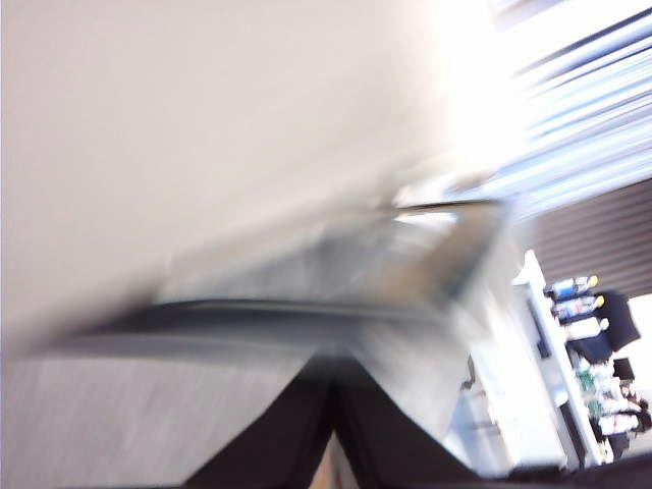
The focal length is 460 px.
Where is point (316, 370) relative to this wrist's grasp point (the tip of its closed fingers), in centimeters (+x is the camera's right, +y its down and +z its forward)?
(-0.5, -0.2, -1.9)

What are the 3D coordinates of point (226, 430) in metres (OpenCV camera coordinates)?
(-0.066, 0.115, 0.287)

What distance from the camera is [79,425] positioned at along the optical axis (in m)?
0.214

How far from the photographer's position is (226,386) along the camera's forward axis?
0.297 meters

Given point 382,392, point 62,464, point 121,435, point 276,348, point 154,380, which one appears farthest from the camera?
point 154,380

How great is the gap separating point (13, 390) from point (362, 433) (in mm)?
185

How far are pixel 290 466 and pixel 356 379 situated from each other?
0.028 m

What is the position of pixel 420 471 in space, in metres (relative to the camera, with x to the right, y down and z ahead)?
(0.012, 0.032, 0.067)

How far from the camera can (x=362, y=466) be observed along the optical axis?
0.229 feet

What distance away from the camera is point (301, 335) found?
6.93 inches

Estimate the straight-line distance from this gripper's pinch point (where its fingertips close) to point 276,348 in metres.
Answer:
0.061

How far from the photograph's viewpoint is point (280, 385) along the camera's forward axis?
1.119 ft

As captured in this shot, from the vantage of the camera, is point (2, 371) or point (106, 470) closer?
point (2, 371)

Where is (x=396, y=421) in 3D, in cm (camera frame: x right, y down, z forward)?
(1.1, 3.0, 8.0)

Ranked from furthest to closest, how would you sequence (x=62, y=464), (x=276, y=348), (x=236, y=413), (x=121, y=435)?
1. (x=236, y=413)
2. (x=121, y=435)
3. (x=62, y=464)
4. (x=276, y=348)

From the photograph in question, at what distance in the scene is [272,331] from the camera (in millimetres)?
182

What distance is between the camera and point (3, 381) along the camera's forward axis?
19.2 cm

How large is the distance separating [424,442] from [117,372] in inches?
8.20

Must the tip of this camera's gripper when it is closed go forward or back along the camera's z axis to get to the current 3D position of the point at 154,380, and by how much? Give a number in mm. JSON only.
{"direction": "forward", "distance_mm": 131}

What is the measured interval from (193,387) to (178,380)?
11 millimetres

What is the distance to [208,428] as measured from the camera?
276 millimetres

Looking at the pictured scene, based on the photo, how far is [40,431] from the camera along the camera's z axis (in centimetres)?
19.9

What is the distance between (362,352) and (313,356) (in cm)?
5.3

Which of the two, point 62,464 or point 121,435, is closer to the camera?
point 62,464

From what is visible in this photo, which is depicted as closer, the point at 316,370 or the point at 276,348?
the point at 316,370

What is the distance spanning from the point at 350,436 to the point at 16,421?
180mm
